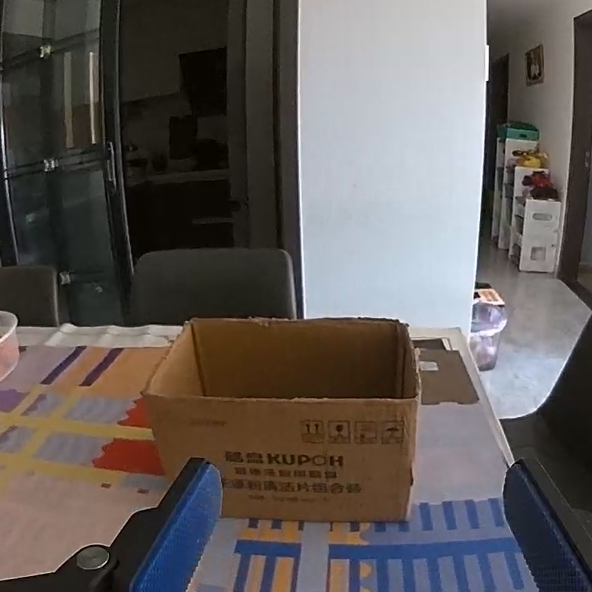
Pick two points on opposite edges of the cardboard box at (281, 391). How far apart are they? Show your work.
True size ≈ 20.2 cm
Opposite edges: (281, 320), (281, 518)
Size in pixels = 518 - 320 = 198 px
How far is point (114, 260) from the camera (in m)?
1.689
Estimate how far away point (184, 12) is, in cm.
278.9
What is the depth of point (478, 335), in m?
2.080
